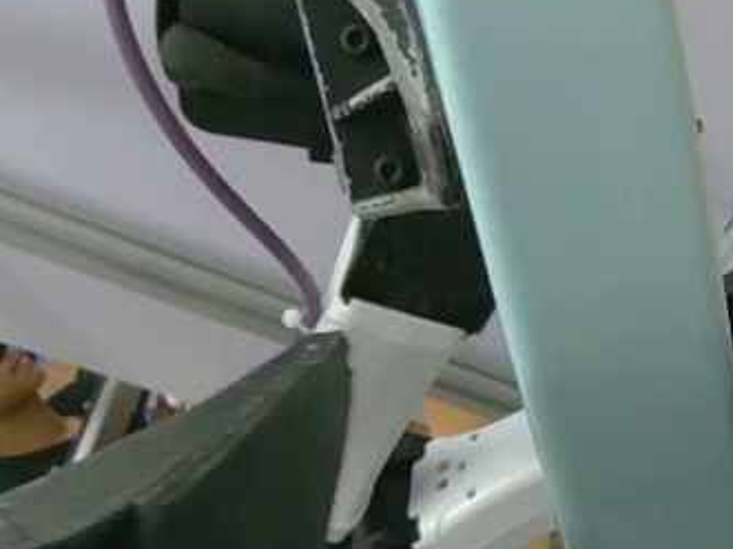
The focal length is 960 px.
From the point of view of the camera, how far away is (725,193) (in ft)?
2.31

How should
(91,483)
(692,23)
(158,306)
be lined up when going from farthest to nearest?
(158,306)
(692,23)
(91,483)

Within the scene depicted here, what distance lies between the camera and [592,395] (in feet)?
0.40

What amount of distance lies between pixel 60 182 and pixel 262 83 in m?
0.44

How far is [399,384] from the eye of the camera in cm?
40.3

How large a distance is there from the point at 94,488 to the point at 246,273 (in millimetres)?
650

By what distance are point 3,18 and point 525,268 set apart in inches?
23.72

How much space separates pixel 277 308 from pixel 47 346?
0.38 m

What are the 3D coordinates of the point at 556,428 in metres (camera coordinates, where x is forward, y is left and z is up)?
(0.123, -0.025, -0.020)

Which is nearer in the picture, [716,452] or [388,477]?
[716,452]

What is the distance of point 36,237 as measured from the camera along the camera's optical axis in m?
0.70

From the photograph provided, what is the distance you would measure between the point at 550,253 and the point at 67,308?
0.91 metres

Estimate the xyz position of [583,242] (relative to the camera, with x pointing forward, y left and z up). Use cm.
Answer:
(11.1, -2.6, 0.4)

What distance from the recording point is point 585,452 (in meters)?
0.12

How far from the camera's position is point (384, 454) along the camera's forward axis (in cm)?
44.6

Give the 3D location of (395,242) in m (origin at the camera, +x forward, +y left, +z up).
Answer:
(0.340, -0.012, 0.011)

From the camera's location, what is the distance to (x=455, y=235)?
331 millimetres

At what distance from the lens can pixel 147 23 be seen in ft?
2.10

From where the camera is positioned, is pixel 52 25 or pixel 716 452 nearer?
pixel 716 452

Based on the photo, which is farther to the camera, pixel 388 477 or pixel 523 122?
pixel 388 477

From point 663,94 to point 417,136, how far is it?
11.0 cm

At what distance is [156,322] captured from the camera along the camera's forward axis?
0.96 m

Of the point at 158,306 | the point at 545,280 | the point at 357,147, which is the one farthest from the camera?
the point at 158,306
